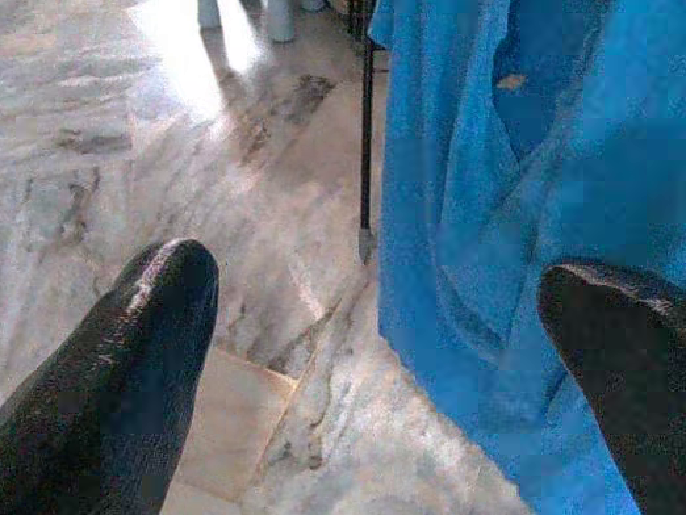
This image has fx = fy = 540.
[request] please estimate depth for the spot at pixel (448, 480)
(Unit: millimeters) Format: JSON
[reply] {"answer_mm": 747}
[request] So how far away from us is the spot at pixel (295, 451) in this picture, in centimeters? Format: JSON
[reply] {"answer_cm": 78}
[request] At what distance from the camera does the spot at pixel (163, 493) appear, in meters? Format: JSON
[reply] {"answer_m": 0.08}
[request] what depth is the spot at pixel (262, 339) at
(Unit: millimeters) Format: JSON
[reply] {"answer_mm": 893}
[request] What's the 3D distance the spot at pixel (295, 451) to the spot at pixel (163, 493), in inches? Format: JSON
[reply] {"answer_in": 29}
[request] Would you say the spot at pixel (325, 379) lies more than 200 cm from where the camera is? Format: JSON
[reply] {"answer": false}
